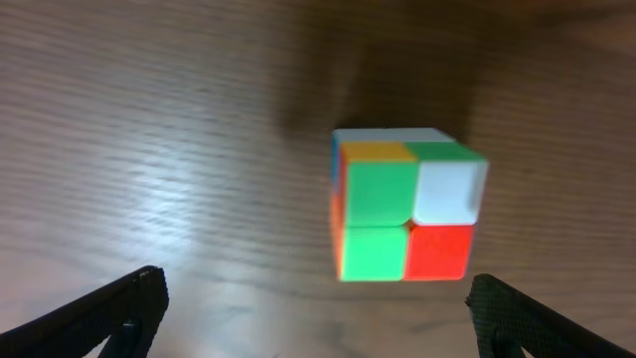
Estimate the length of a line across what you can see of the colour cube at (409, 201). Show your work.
Real size ≈ 6.5 cm
Endpoints: (409, 128), (409, 279)
Size in the image = 279 - 128 = 151 px
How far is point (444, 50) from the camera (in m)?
0.143
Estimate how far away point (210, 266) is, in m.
0.179
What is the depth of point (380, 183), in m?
0.110
